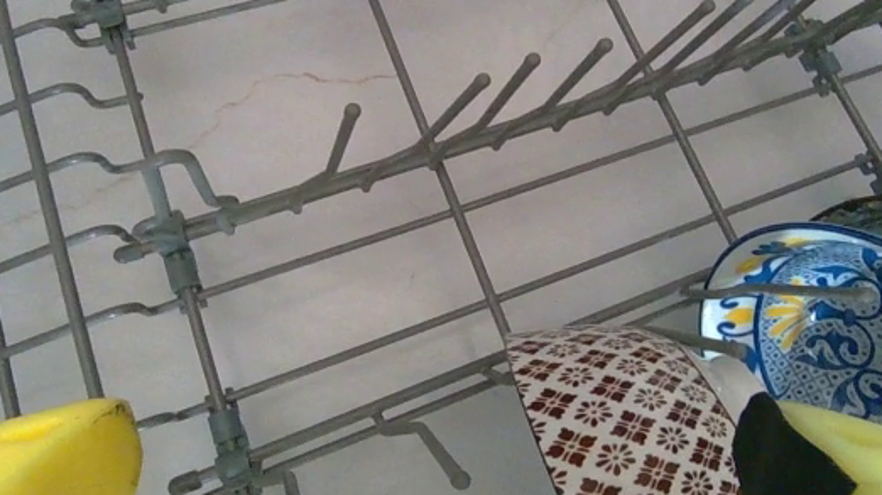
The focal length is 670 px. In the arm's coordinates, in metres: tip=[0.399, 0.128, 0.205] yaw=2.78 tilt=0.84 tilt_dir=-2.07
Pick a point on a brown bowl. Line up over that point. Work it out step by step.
Brown bowl: pixel (624, 467)
Spot straight below the gripper: (374, 442)
Error right in the picture ≈ 0.055 m
Error up in the picture ≈ -0.006 m
Picture right, in the arm's axes = (cos(yaw), sin(yaw)) = (cos(2.78), sin(2.78)) = (-0.935, 0.354)
Picture up, in the arm's axes = (-sin(yaw), cos(yaw)) = (-0.354, -0.935)
Move = error right × picture right + error up × picture up = 0.055 × (-0.935, 0.354) + (-0.006) × (-0.354, -0.935) = (-0.049, 0.025) m
Target = tip + move = (0.399, 0.128) + (-0.049, 0.025) = (0.350, 0.153) m
Length of the move = √((-0.049)² + 0.025²) = 0.055 m
Lined up to begin with (within 0.02 m)? 0.055 ≥ 0.02, so no
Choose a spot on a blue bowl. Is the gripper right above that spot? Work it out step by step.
Blue bowl: pixel (860, 333)
Spot straight below the gripper: (374, 442)
Error right in the picture ≈ 0.184 m
Error up in the picture ≈ 0.040 m
Picture right, in the arm's axes = (cos(yaw), sin(yaw)) = (cos(2.78), sin(2.78)) = (-0.935, 0.354)
Picture up, in the arm's axes = (-sin(yaw), cos(yaw)) = (-0.354, -0.935)
Move = error right × picture right + error up × picture up = 0.184 × (-0.935, 0.354) + 0.040 × (-0.354, -0.935) = (-0.186, 0.028) m
Target = tip + move = (0.399, 0.128) + (-0.186, 0.028) = (0.213, 0.156) m
Length of the move = √((-0.186)² + 0.028²) = 0.188 m
Lined up (within 0.02 m)? 0.188 ≥ 0.02, so no
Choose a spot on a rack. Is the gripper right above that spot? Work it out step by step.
Rack: pixel (402, 156)
Spot straight below the gripper: (374, 442)
Error right in the picture ≈ 0.005 m
Error up in the picture ≈ 0.107 m
Picture right, in the arm's axes = (cos(yaw), sin(yaw)) = (cos(2.78), sin(2.78)) = (-0.935, 0.354)
Picture up, in the arm's axes = (-sin(yaw), cos(yaw)) = (-0.354, -0.935)
Move = error right × picture right + error up × picture up = 0.005 × (-0.935, 0.354) + 0.107 × (-0.354, -0.935) = (-0.043, -0.098) m
Target = tip + move = (0.399, 0.128) + (-0.043, -0.098) = (0.356, 0.030) m
Length of the move = √((-0.043)² + (-0.098)²) = 0.107 m
Lined up (within 0.02 m)? 0.107 ≥ 0.02, so no
